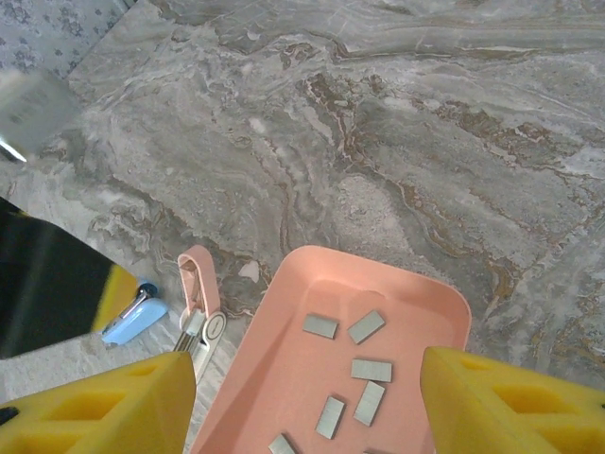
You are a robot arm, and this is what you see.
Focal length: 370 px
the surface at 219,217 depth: 37 centimetres.
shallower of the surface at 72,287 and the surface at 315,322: The surface at 72,287.
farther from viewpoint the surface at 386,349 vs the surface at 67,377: The surface at 67,377.
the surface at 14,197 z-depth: 50 centimetres.
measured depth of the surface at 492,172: 30 centimetres.
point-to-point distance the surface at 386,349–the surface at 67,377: 28 centimetres.
